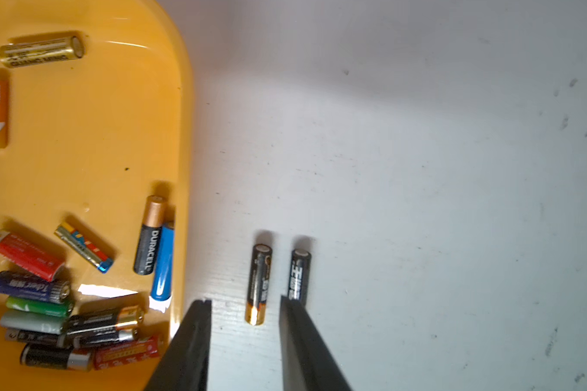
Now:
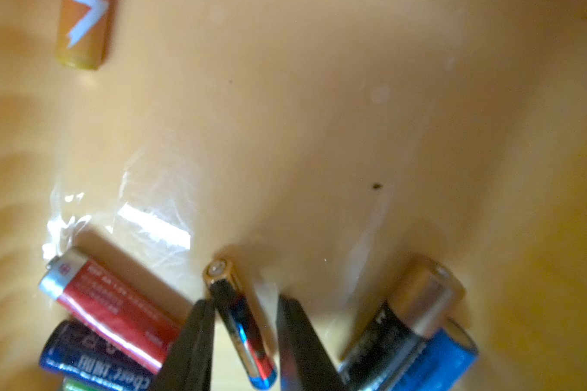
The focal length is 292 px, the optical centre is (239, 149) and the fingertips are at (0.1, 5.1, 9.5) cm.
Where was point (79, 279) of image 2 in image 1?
[5, 239]
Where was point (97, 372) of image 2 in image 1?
[19, 285]
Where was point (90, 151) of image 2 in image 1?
[6, 183]
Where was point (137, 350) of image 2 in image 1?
[36, 269]
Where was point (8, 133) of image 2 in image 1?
out of view
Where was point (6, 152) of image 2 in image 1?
out of view
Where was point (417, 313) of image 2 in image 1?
[148, 218]
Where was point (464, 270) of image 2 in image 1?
[175, 198]
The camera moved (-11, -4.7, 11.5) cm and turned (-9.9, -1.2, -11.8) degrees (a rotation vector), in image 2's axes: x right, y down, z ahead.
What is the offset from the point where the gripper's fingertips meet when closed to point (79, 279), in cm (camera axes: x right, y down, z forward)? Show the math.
Same point in image 1: (5, 239)
Lens distortion: small
Without the rotation = (5, 239) rotated by (9.9, 1.2, 11.8) degrees = (12, 139)
Shift in y = 139 - 279 = -140 px
Pixels from centre = 139 - 149 = -10 px
Depth = (focal length * move down - pixels from centre * move ahead) / shift = (292 * (-4.7) - (-10) * 11.5) / (-140) = (-1372.4 - (-115)) / (-140) = -1257.4 / (-140) = 9.0 cm
Right of the camera ≈ -5.0 cm
Down from the camera ≈ 3.7 cm
From the fingertips = (right, down, depth) - fingertips = (-5.0, 3.7, 9.0) - (0.1, 5.1, 9.5) = (-5.1, -1.4, -0.5) cm
Would the fingertips close on that exact spot? no
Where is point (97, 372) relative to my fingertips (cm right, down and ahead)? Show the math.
Same point in image 1: (19, 285)
Lens distortion: small
Without the rotation = (19, 285) rotated by (9.9, 1.2, 11.8) degrees = (22, 183)
Shift in y = 183 - 372 = -189 px
Pixels from centre = 183 - 149 = 34 px
Depth = (focal length * move down - pixels from centre * move ahead) / shift = (292 * (-4.7) - 34 * 11.5) / (-189) = (-1372.4 - 391) / (-189) = -1763.4 / (-189) = 9.3 cm
Right of the camera ≈ -4.6 cm
Down from the camera ≈ 6.7 cm
From the fingertips = (right, down, depth) - fingertips = (-4.6, 6.7, 9.3) - (0.1, 5.1, 9.5) = (-4.7, 1.6, -0.2) cm
Would the fingertips close on that exact spot? maybe
